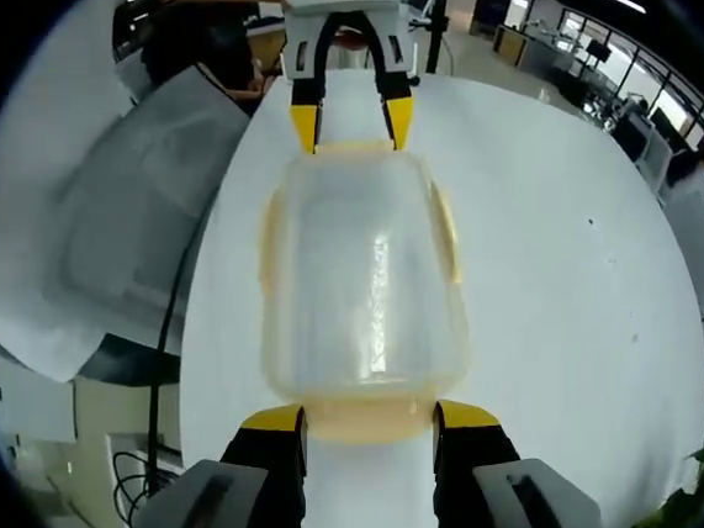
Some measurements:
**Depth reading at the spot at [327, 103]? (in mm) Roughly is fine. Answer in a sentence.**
The depth at the spot at [327, 103] is 438 mm.

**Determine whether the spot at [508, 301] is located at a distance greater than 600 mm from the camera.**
No

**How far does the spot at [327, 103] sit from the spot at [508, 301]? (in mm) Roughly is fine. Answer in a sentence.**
The distance separating the spot at [508, 301] and the spot at [327, 103] is roughly 459 mm.

